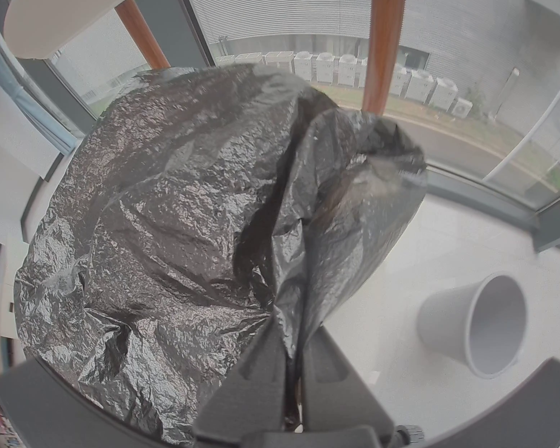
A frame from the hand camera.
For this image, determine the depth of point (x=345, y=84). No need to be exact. roughly 0.42 m
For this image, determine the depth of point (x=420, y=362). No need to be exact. roughly 0.39 m
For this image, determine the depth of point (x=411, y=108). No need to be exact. roughly 0.41 m
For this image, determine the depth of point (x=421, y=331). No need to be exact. roughly 0.42 m
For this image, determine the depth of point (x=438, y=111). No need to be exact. roughly 0.38 m
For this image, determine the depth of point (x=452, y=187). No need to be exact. roughly 0.51 m
